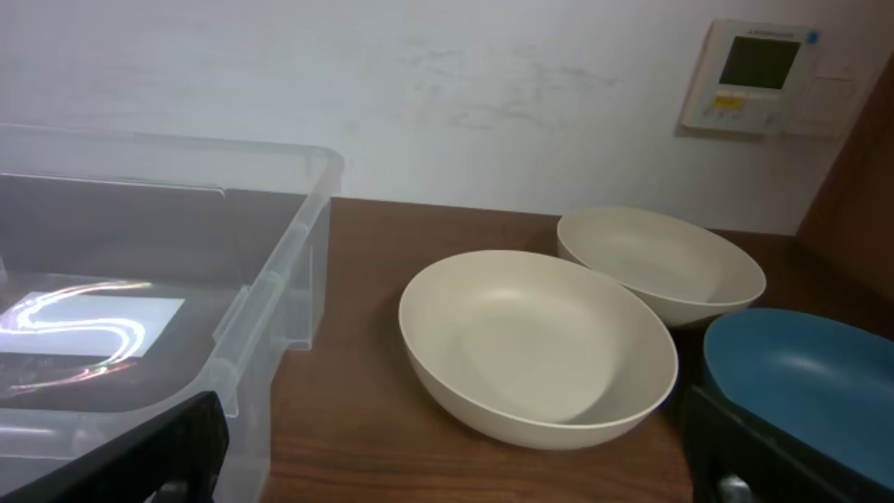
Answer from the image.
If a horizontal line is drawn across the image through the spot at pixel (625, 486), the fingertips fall above it.
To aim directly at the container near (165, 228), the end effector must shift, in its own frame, down.
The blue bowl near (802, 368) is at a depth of 36.7 centimetres.
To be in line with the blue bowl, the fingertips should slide 29.2 centimetres to the right.
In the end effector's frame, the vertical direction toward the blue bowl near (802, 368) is down.
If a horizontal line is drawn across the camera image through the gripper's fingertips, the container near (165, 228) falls above it.
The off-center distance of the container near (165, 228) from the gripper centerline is 23.5 centimetres to the left.
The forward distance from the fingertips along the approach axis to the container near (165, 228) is 27.8 centimetres.
